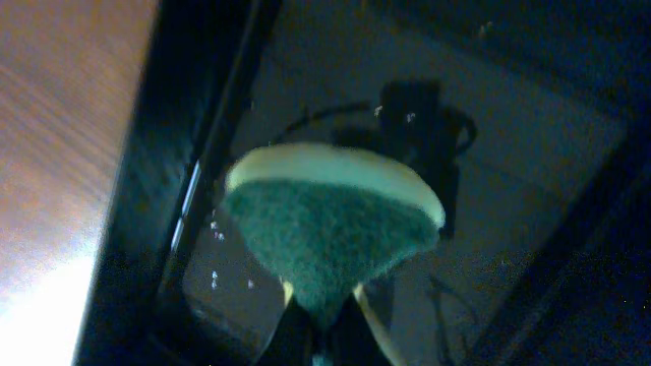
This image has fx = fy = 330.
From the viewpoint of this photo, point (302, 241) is 0.075 meters away.
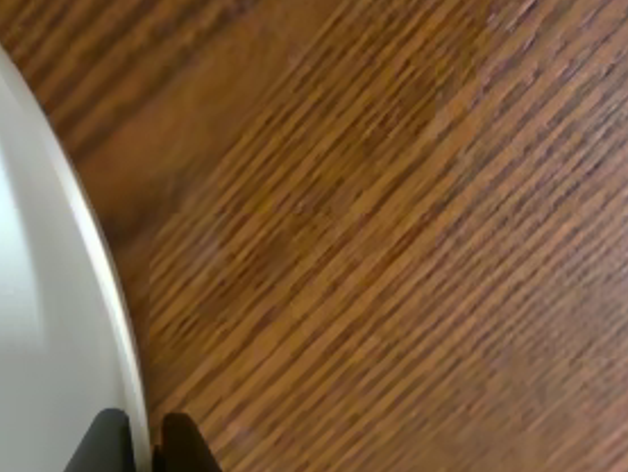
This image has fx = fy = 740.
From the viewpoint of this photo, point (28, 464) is 0.112 meters away.
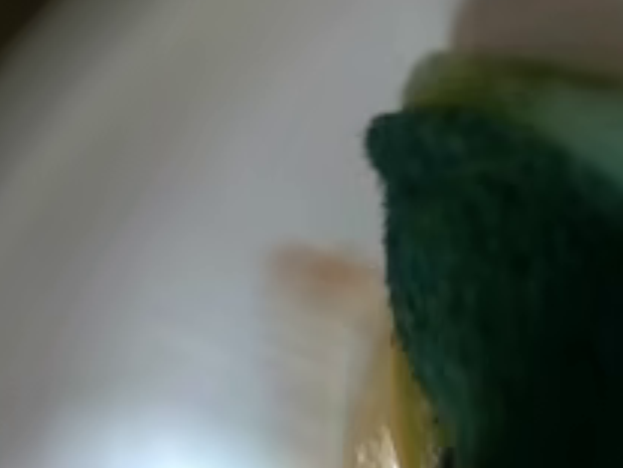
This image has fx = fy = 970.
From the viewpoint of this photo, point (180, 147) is 0.092 meters away.
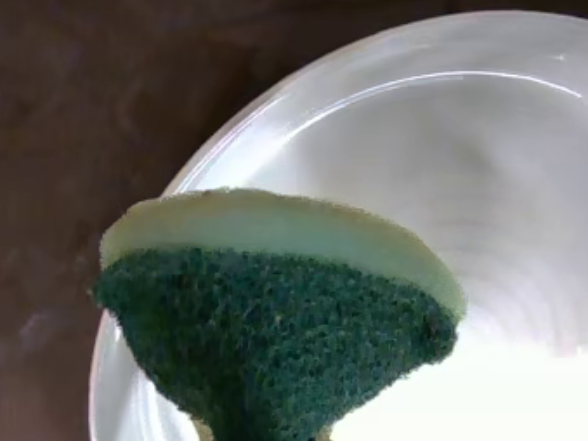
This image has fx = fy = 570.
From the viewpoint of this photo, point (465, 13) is 0.134 meters away.
